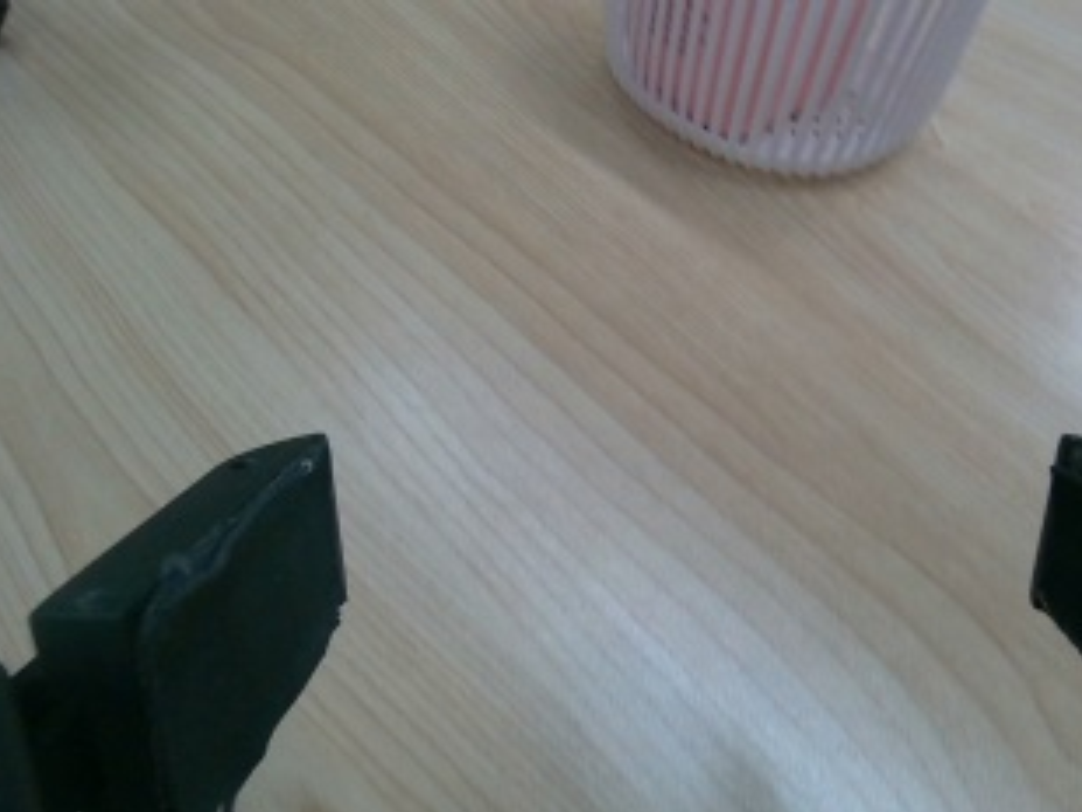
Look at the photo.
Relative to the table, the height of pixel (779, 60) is 0.046 meters.
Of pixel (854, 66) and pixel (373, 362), pixel (854, 66) is higher.
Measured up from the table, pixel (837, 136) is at 0.022 meters.
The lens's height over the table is 0.170 meters.
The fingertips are 0.073 meters off the table.
